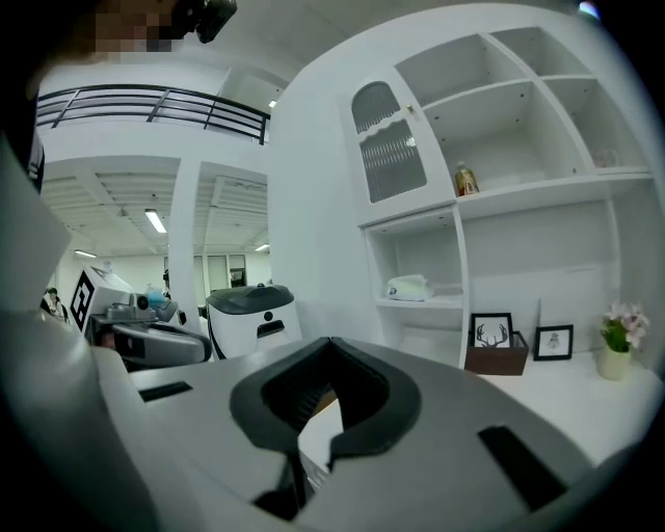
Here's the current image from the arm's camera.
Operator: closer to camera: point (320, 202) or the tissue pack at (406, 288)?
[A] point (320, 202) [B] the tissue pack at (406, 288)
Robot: B
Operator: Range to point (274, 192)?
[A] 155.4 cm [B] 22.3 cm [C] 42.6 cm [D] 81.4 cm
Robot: A
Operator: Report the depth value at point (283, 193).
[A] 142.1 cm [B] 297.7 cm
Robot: A
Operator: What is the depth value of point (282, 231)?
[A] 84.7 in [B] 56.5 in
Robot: B
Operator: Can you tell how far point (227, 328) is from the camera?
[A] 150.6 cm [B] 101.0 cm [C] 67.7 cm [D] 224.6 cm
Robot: C
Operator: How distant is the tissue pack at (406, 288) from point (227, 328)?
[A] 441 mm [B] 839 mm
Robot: B
